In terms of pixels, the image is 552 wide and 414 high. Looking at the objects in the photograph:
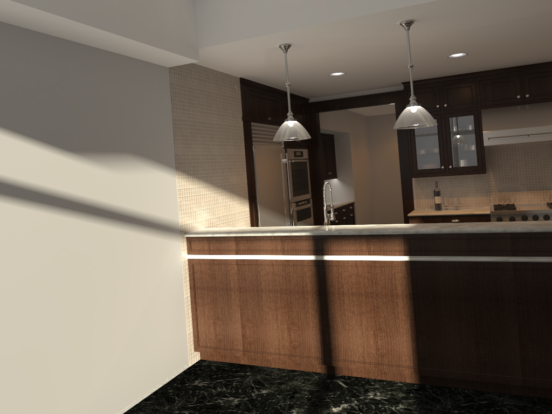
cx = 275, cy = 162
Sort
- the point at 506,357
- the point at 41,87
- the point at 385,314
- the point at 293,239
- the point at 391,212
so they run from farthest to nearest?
the point at 391,212, the point at 293,239, the point at 385,314, the point at 506,357, the point at 41,87

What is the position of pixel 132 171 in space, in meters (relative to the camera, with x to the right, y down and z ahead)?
(-1.05, 0.07, 3.48)

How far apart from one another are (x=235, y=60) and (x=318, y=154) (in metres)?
2.99

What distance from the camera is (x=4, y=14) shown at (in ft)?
8.23

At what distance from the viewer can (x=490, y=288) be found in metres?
3.07

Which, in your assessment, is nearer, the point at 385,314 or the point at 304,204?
the point at 385,314

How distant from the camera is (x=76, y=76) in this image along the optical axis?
3.07 meters

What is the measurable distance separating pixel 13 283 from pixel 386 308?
2.35m

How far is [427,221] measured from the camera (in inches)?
229

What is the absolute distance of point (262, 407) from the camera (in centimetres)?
316

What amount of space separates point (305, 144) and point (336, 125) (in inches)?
59.2

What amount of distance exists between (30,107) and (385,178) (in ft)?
27.3

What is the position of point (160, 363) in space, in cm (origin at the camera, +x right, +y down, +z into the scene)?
(-88, 153, 360)

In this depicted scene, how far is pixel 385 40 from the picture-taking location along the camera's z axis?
4.01 meters

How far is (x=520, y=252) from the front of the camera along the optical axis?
2991mm

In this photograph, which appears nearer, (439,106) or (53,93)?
(53,93)

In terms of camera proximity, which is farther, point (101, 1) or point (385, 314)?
point (385, 314)

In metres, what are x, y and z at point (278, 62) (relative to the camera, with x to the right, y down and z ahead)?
(0.02, -0.95, 4.55)

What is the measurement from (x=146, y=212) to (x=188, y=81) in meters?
1.29

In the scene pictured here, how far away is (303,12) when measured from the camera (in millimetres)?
3483

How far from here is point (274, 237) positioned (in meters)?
3.68

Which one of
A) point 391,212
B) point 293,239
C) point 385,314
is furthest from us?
point 391,212

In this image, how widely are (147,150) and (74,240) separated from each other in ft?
3.10
